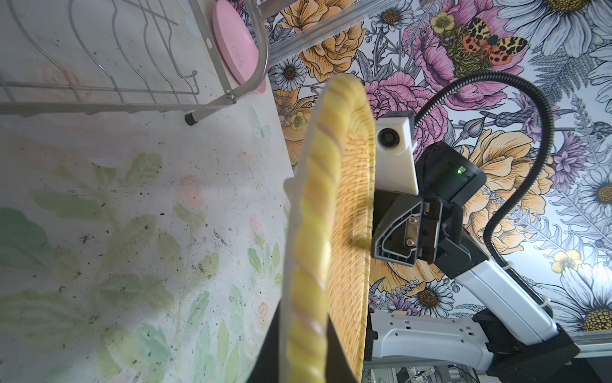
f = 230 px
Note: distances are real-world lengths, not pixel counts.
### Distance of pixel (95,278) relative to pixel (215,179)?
19.2 cm

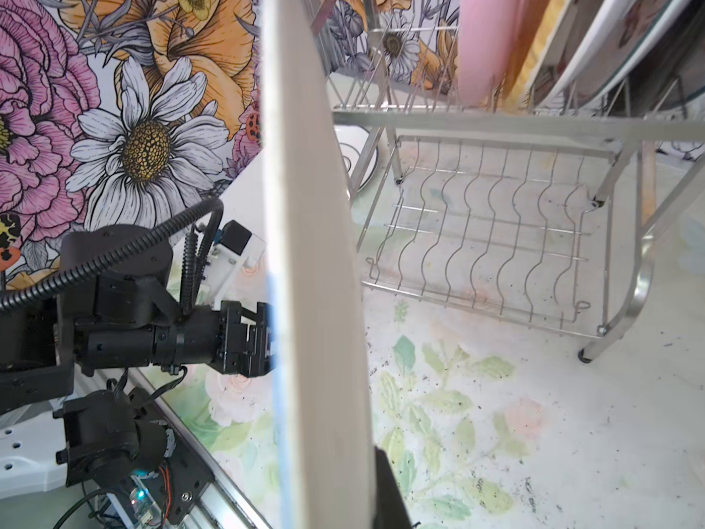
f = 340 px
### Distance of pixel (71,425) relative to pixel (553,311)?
58.8 cm

